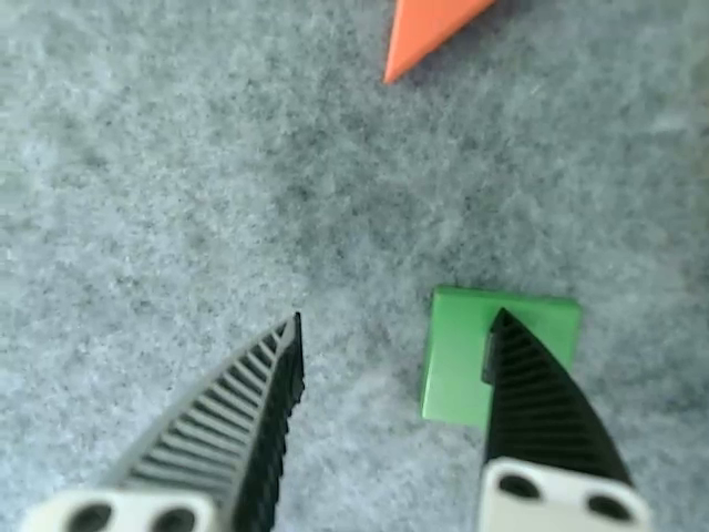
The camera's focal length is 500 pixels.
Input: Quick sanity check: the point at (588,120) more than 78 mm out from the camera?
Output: Yep.
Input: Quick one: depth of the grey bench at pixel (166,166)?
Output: 124 mm.
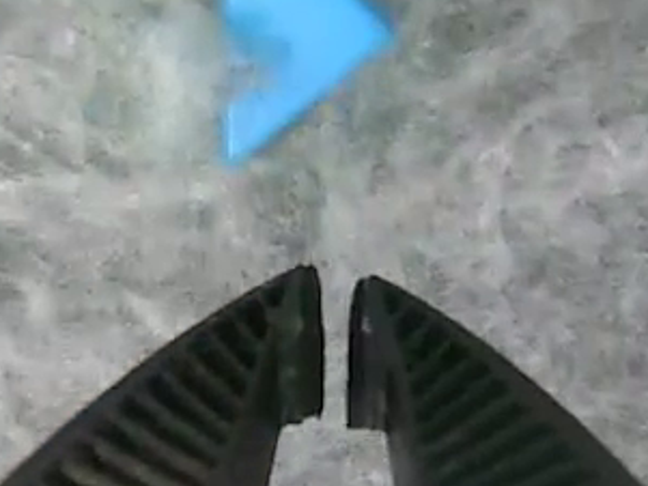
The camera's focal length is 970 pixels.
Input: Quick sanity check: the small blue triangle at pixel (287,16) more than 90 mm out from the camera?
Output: Yep.
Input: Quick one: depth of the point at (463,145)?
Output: 153 mm.
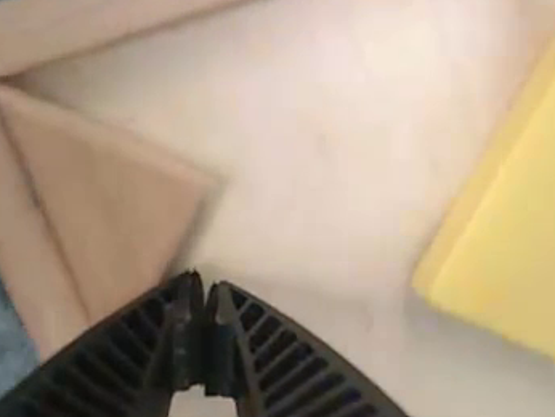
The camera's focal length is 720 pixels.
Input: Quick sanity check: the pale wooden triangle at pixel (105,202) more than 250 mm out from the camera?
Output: Nope.
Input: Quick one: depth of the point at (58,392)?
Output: 97 mm.
